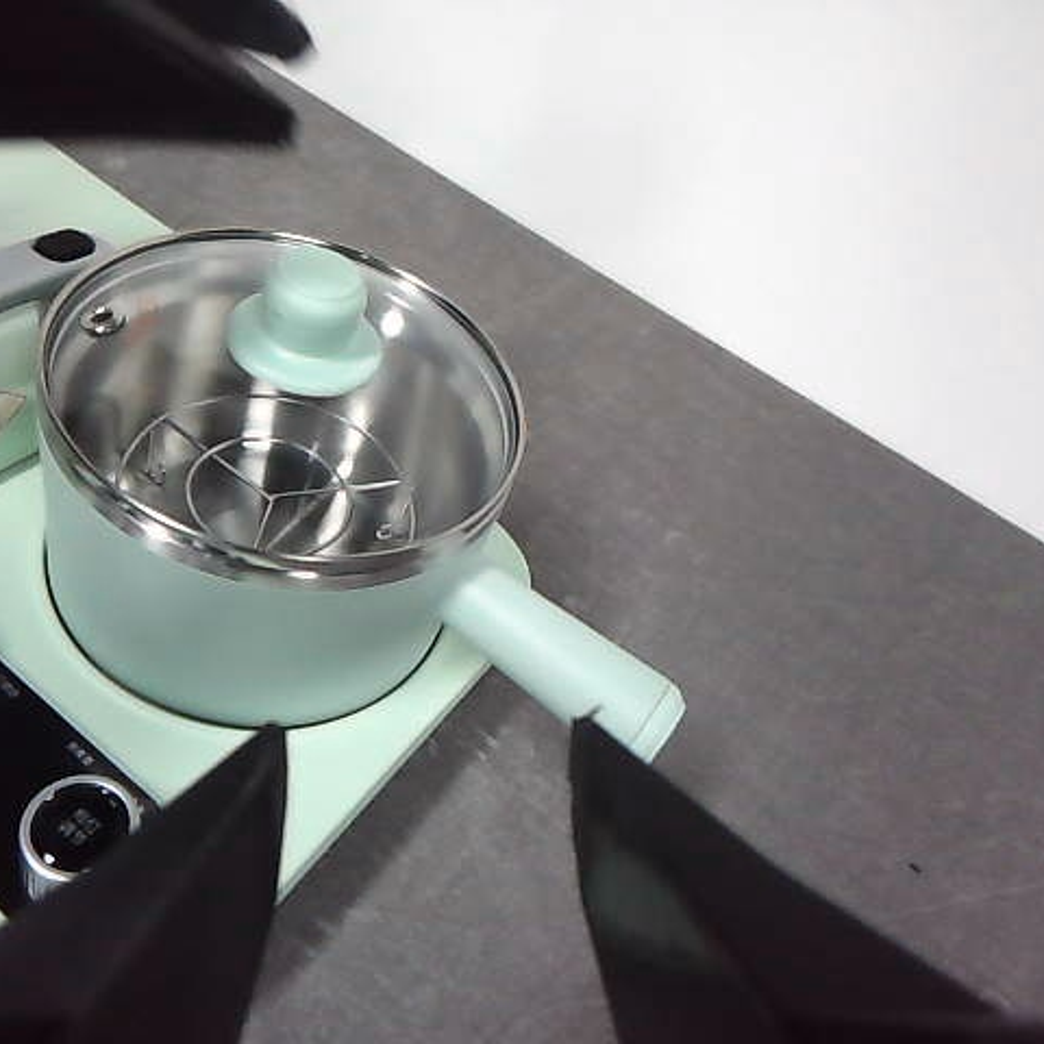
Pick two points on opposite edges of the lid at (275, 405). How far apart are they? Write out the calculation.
Physical size: about 15.3 cm
Opposite edges: (42, 381), (523, 431)
Apparent size = sqrt((523 - 42)^2 + (431 - 381)^2) = 484 px
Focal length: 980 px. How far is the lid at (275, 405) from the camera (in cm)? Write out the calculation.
Distance from the camera = focal length * physical size / apparent size = 980 * 15.3 / 484 = 31.0 cm
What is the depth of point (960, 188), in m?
0.554
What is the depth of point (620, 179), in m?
0.665
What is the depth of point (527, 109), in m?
0.680
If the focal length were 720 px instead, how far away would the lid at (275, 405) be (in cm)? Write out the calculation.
Distance from the camera = focal length * physical size / apparent size = 720 * 15.3 / 484 = 22.8 cm
